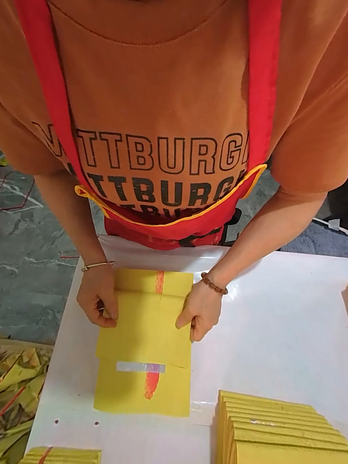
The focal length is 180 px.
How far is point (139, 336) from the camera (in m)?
0.31
